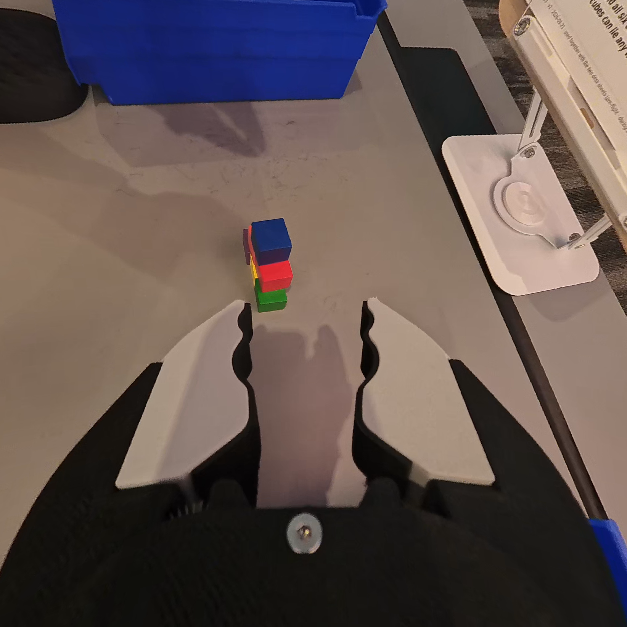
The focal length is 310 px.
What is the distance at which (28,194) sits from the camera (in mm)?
276

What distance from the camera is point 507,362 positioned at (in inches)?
13.05

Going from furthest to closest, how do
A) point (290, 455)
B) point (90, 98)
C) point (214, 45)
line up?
point (90, 98), point (214, 45), point (290, 455)

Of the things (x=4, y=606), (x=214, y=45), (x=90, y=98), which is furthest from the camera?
(x=90, y=98)

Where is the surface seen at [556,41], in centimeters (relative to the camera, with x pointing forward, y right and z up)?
(26.1, 20.1, 22.4)

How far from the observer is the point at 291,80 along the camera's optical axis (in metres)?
0.350

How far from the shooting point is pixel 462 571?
0.045 metres

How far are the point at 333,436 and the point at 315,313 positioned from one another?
0.375 ft

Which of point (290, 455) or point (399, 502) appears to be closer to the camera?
point (399, 502)

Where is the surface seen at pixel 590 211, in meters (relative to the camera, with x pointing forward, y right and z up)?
(1.552, 1.374, 0.503)

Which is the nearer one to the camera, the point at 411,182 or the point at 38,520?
the point at 38,520

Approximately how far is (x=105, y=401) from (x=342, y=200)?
0.980 ft

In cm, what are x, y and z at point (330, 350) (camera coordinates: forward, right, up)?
(29.4, 1.7, -3.6)

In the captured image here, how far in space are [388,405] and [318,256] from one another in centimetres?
25.7

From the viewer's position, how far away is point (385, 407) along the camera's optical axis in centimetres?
7.7

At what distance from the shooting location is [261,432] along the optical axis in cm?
25.9

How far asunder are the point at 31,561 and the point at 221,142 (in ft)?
1.215

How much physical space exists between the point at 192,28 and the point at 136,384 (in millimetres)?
332

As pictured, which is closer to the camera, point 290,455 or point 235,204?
point 290,455

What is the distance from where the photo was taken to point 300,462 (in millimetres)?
258

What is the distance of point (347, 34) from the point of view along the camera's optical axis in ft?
1.034

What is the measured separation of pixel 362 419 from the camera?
0.244 ft

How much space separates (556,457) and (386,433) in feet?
1.156
